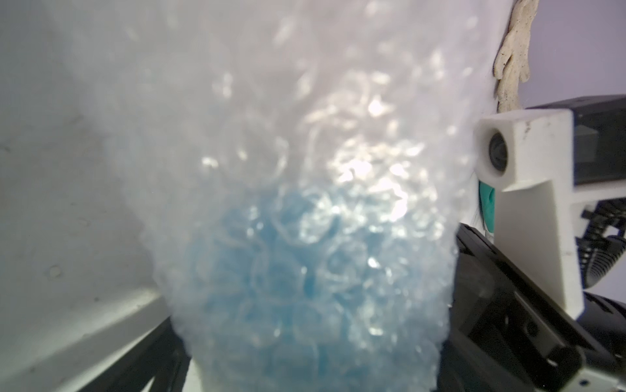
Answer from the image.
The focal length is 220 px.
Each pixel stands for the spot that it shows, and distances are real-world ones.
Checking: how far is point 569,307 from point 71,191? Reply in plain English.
The distance separating point 569,307 and point 71,191 is roughly 0.194 m.
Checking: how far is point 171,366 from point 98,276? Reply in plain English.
The distance separating point 171,366 and point 98,276 is roughly 0.040 m.
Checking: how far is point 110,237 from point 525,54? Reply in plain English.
The distance separating point 110,237 and point 525,54 is roughly 0.588 m.
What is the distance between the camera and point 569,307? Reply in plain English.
Point 569,307 lies at roughly 0.093 m from the camera.
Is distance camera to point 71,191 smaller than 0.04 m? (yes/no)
no
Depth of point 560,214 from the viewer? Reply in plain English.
Relative to the camera, point 560,214 sits at a depth of 0.089 m.
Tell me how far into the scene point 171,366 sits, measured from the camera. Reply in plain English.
From where the picture was taken, point 171,366 is about 0.076 m away.
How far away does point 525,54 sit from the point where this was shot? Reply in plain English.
From the viewpoint of this photo, point 525,54 is 0.378 m away.
